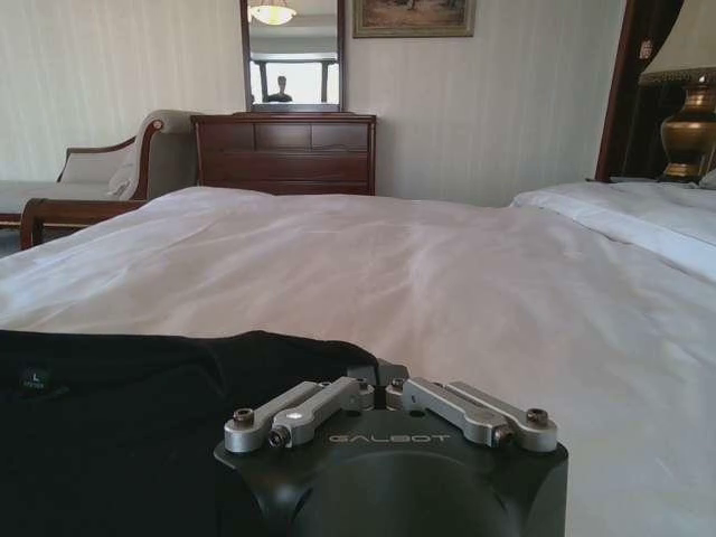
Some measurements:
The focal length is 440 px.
The picture puts the surface at (233,180) at a depth of 275 cm.
The camera sees the surface at (26,47) at a depth of 304 cm.
Measured from the camera, the surface at (324,297) is 52 cm away.
Seen from the camera, the surface at (600,484) lies at a depth of 26 cm.
In this image, the depth of the surface at (496,376) is roughly 37 cm.
